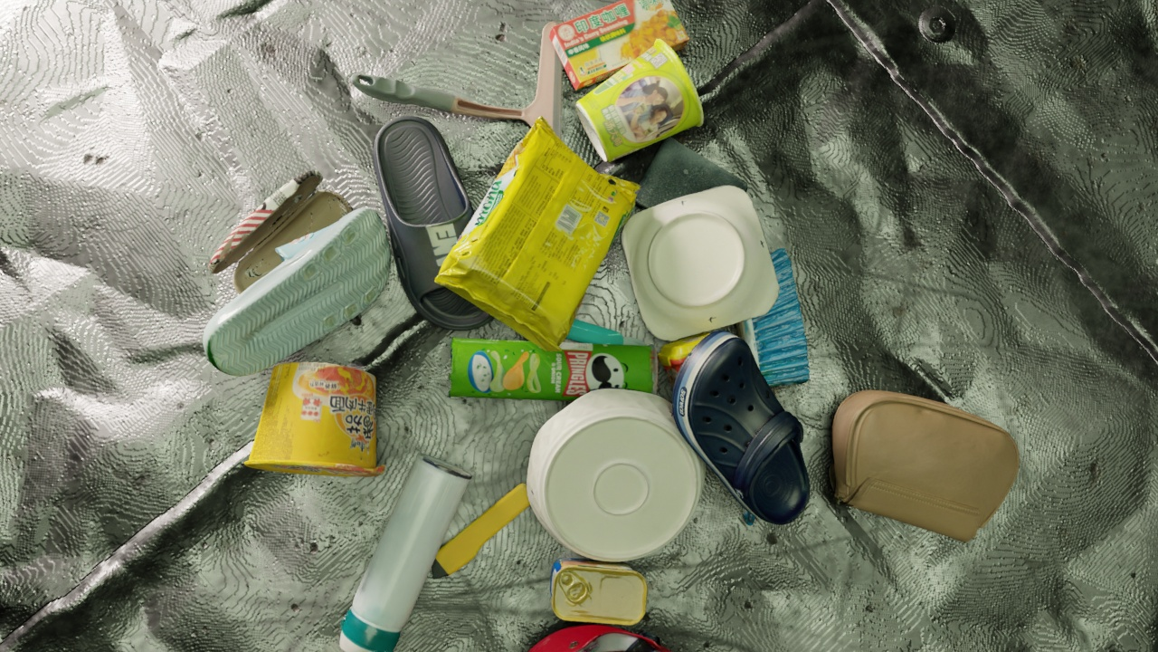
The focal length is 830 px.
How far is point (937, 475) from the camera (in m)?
0.916
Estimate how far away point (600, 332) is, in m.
0.978
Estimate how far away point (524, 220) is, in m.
0.886
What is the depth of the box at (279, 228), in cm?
93.7
